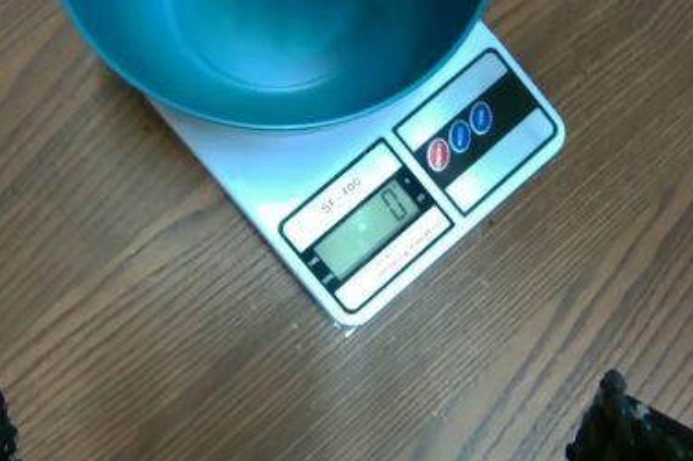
Prompt: gripper has to go right for the white scale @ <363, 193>?
Response: Yes

Prompt: In the eye-in-hand camera, how far vertically is the blue bowl @ <276, 22> from the gripper's approach line?
Response: Up: 0.027 m

Prompt: Determine if the end effector, advanced 0.09 m along its pointing direction, would still be short of the white scale.
Response: Yes

